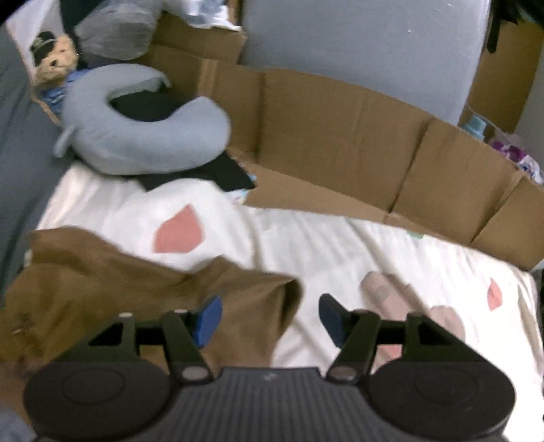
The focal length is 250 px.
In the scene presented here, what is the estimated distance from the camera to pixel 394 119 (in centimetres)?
34.6

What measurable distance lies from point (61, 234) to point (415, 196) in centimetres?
57.6

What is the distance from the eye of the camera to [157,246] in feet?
0.910

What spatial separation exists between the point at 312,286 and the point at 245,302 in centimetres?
10.1

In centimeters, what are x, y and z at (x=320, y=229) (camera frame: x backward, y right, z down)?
(-37.3, 7.3, -1.8)

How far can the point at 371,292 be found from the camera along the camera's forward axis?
317 mm

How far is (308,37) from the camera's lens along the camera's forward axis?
32.3 cm

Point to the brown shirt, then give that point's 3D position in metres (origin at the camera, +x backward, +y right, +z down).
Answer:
[102, 288], at (-0.207, -0.170, 0.047)

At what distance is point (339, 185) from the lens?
1.576 feet

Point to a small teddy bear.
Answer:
(54, 62)

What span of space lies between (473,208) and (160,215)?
54.1 centimetres

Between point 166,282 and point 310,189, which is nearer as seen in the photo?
point 166,282

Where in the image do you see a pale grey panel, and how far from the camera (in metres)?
[356, 44], 0.306 metres

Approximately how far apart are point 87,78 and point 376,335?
460mm

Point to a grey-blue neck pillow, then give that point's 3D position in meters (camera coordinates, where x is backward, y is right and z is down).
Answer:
[142, 136], at (-0.271, -0.165, -0.136)

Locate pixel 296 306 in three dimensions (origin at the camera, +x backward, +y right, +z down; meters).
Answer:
(-0.258, 0.026, 0.069)

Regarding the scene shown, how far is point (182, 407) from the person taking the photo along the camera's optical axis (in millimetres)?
42

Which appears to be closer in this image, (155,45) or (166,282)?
(166,282)

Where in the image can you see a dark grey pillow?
(13, 142)

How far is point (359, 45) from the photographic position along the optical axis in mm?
304

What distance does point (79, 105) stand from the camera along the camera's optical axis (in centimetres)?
23.0

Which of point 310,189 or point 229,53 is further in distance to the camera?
point 310,189
